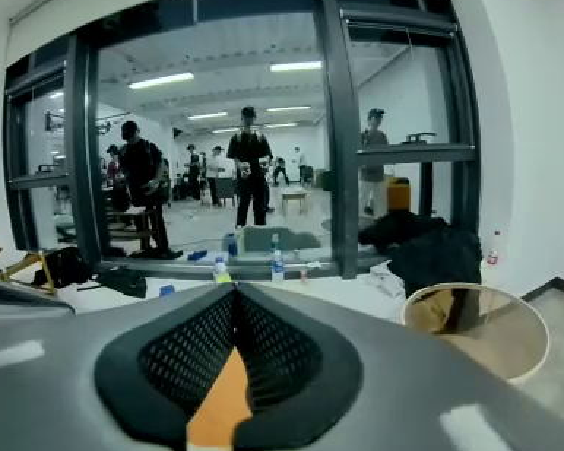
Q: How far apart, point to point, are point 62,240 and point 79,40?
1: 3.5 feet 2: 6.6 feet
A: 2
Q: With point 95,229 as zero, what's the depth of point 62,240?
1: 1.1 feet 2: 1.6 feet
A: 2
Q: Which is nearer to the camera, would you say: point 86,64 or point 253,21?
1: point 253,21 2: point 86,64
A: 2
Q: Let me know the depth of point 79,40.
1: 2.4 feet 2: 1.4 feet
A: 1
